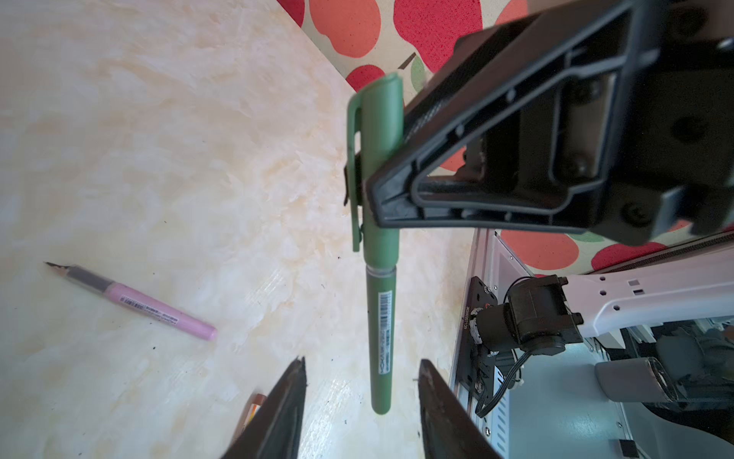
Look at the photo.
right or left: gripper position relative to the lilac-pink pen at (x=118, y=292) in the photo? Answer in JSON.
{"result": "right"}

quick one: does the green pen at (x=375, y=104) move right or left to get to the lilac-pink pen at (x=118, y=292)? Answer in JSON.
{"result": "left"}

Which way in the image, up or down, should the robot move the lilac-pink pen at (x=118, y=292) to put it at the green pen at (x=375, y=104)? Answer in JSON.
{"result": "up"}

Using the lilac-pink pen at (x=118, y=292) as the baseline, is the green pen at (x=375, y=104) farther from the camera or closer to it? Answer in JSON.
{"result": "closer"}

